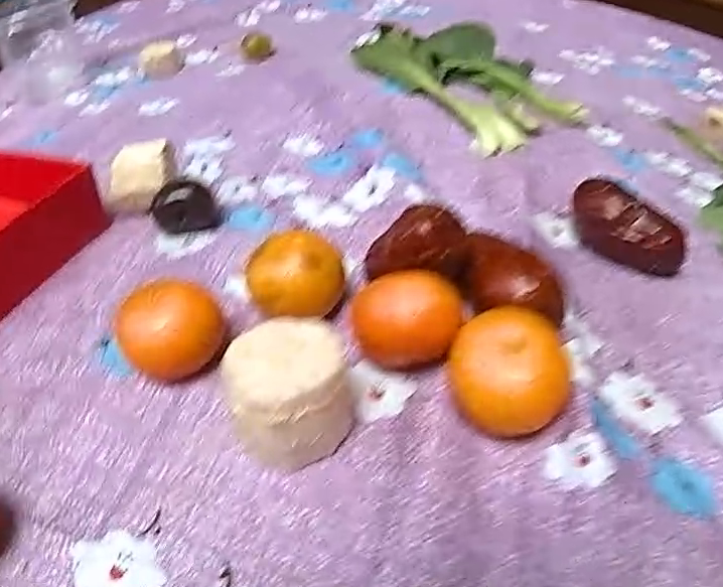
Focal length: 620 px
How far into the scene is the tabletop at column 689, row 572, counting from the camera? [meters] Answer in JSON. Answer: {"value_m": 0.139}
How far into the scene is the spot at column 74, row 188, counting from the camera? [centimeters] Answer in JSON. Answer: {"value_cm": 24.4}
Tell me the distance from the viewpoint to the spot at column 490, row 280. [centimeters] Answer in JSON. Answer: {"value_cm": 19.5}
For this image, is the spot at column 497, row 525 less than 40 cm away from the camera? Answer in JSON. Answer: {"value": true}
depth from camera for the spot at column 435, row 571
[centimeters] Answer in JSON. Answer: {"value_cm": 14.0}
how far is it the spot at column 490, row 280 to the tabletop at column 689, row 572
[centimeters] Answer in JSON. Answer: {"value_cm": 10.5}
